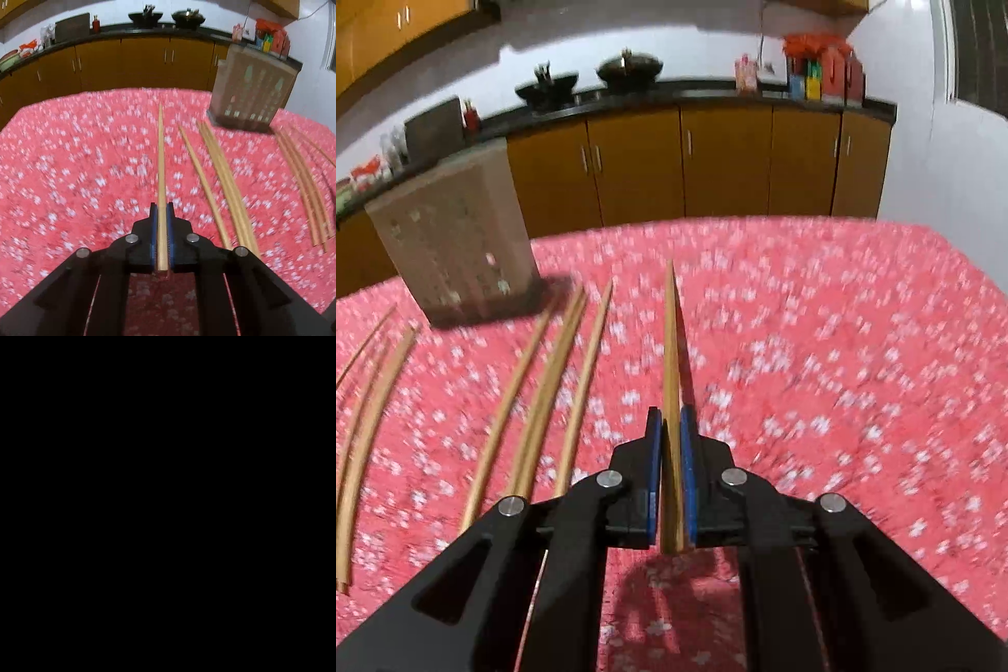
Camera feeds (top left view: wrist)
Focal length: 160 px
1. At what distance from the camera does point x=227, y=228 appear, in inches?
6.0 inches
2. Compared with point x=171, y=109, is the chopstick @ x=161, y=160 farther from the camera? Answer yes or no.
no
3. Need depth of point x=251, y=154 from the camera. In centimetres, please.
23.1 centimetres
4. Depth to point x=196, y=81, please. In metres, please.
1.279 metres
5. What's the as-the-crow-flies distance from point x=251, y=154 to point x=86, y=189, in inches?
9.6 inches
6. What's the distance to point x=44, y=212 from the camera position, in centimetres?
13.9 centimetres
